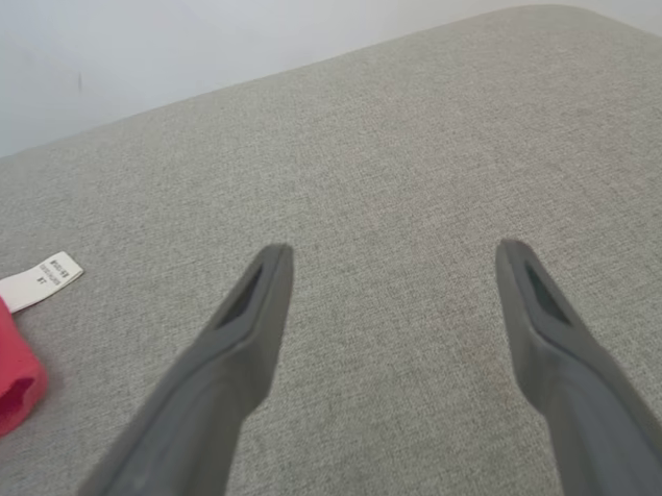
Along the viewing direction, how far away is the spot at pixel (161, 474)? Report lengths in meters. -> 0.065 m.
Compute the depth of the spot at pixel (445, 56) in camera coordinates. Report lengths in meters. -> Approximately 0.364 m.
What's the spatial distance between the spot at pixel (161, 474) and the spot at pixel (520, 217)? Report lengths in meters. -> About 0.178 m apart.
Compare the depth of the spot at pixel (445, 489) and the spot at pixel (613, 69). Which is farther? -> The spot at pixel (613, 69) is further.
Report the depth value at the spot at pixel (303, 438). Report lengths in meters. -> Roughly 0.163 m from the viewpoint.
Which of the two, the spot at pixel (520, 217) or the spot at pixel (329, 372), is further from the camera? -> The spot at pixel (520, 217), it's more distant.
